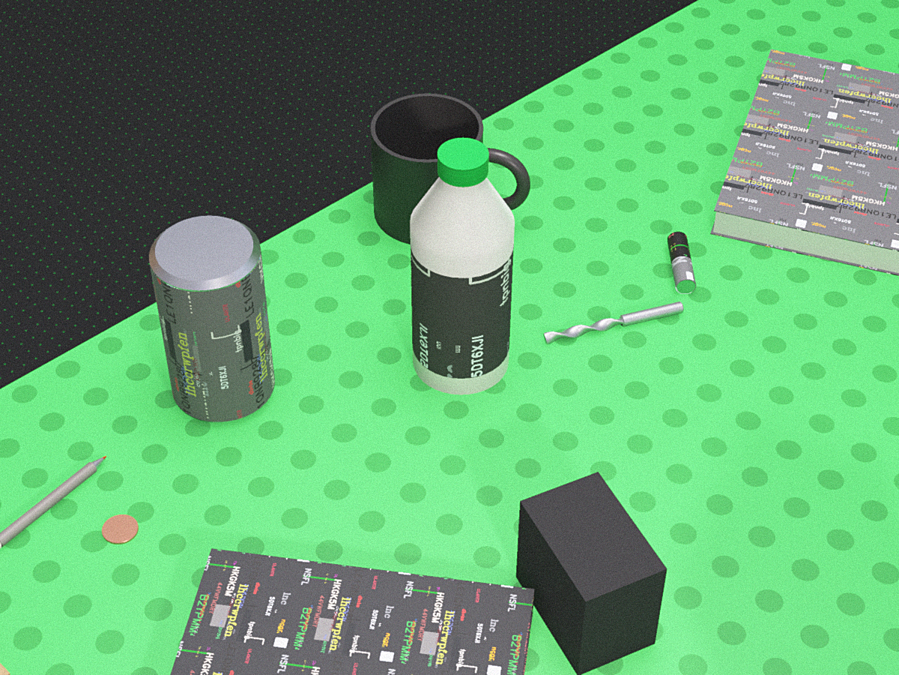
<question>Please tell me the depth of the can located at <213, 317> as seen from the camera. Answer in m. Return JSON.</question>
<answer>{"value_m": 0.93}</answer>
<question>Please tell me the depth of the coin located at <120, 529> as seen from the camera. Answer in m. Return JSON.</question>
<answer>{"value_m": 0.94}</answer>
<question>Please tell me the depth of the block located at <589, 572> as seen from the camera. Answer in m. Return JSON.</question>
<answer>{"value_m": 0.84}</answer>
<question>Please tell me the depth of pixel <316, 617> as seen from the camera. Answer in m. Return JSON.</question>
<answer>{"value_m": 0.87}</answer>
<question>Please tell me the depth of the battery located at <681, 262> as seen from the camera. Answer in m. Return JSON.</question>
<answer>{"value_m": 1.09}</answer>
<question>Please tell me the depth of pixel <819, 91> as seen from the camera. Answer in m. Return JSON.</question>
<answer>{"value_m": 1.22}</answer>
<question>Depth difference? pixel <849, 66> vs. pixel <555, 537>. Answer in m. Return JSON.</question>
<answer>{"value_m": 0.39}</answer>
